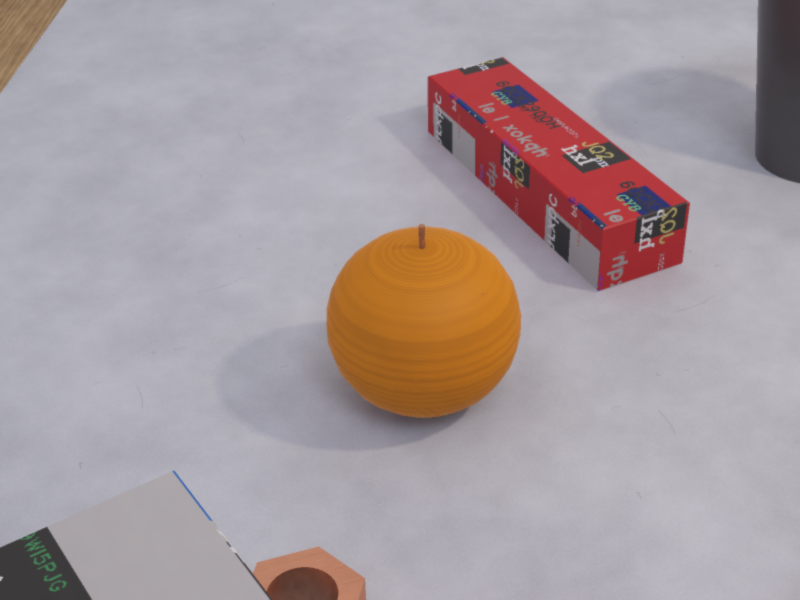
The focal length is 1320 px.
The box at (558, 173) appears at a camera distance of 0.632m.
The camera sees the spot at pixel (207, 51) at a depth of 0.827m.
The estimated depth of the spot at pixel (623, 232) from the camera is 0.600m.
